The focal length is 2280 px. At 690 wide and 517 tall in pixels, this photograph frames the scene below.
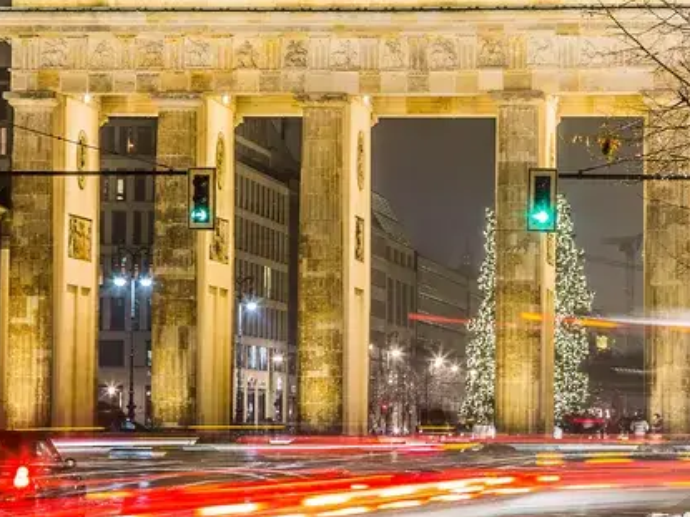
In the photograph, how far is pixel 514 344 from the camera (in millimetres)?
77065

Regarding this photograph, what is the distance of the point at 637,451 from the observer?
66130mm

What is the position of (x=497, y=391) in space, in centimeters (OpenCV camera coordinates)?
(515, 448, 7743)

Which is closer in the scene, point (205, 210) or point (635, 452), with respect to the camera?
point (205, 210)

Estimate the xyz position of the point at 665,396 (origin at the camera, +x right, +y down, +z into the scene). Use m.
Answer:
(10.83, 4.65, 77.76)

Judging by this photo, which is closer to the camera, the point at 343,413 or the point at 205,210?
the point at 205,210

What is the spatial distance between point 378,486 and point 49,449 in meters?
8.78

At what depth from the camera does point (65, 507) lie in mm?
35251

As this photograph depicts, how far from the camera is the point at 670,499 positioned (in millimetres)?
45875

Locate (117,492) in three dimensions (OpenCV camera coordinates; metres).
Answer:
(-4.10, 4.22, 41.19)

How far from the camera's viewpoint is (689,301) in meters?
77.7

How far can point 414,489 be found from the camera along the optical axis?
47.1 meters

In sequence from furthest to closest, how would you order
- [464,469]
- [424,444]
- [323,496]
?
[424,444], [464,469], [323,496]

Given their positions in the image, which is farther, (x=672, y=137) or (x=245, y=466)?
(x=672, y=137)

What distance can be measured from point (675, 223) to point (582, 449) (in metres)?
14.4

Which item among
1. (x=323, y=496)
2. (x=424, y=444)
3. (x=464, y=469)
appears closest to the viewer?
(x=323, y=496)

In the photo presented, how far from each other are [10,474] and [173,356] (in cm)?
4405

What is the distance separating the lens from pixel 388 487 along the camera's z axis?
4677cm

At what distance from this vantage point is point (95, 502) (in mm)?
37550

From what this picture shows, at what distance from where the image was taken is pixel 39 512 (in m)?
34.3

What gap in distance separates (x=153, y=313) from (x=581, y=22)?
58.8 feet

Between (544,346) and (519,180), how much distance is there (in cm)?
574

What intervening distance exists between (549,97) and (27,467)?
46419 millimetres
